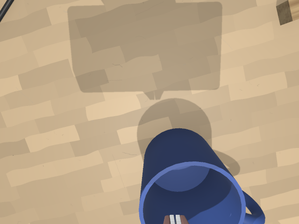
up/down in my cam frame to face the cube
Answer:
up
Which way is the cube, left or right of the gripper jaws?
Answer:
right
Tell me whether the jaws would still fall short of the cube once pushed 7 centimetres along their axis. Reply YES or NO.
Answer:
YES
